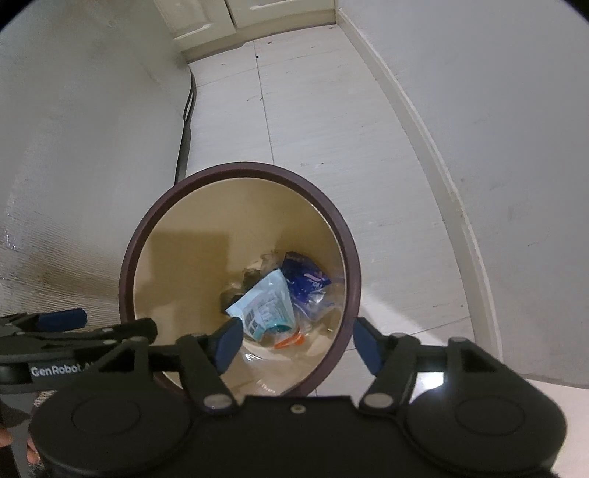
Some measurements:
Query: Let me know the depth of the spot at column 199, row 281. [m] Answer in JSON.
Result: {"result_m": 0.371}
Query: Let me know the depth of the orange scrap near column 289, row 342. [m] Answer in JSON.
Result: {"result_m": 0.417}
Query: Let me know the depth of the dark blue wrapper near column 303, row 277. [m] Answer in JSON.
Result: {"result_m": 0.422}
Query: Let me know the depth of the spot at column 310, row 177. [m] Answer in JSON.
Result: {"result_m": 0.536}
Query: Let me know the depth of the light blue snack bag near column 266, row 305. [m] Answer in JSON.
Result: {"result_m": 0.404}
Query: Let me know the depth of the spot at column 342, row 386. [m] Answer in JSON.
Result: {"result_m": 0.428}
